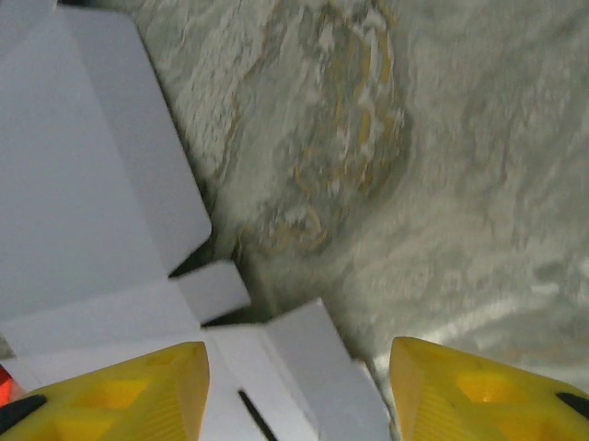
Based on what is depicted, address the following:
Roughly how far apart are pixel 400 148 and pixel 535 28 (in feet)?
0.174

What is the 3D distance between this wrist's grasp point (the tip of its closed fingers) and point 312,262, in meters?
0.077

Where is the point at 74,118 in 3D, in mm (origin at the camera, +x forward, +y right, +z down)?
(169, -105, -49)

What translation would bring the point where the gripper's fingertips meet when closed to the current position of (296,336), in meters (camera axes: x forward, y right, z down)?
(0.068, -0.001, 0.017)

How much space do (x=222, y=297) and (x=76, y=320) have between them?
0.113m

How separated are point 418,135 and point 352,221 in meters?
0.044

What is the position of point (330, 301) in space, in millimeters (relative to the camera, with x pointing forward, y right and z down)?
(172, 17, 39)

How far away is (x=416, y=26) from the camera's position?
12.0 cm

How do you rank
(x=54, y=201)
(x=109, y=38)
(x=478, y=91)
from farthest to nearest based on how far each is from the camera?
(x=54, y=201)
(x=109, y=38)
(x=478, y=91)

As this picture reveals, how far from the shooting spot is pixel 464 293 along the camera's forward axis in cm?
14.5

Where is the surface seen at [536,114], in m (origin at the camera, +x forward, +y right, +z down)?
(0.115, 0.078, -0.035)

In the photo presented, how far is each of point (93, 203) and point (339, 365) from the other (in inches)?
5.79

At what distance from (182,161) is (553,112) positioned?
14.8 cm

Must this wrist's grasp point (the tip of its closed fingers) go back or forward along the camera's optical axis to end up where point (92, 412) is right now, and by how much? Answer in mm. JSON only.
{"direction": "back", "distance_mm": 33}

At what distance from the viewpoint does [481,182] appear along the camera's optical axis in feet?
0.421

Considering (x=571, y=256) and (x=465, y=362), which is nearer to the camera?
(x=465, y=362)

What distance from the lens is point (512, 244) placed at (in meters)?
0.131

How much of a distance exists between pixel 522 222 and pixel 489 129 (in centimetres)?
3.6

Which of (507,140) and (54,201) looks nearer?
(507,140)

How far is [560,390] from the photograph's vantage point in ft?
0.210

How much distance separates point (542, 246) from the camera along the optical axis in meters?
0.128

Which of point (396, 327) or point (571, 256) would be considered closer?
point (571, 256)

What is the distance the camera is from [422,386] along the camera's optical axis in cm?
7.2

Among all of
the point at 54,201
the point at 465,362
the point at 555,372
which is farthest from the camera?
the point at 54,201

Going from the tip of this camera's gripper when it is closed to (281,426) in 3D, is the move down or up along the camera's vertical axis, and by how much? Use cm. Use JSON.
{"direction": "down", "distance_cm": 7.2}

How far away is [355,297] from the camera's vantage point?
166 millimetres

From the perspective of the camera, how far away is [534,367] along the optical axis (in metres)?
0.143
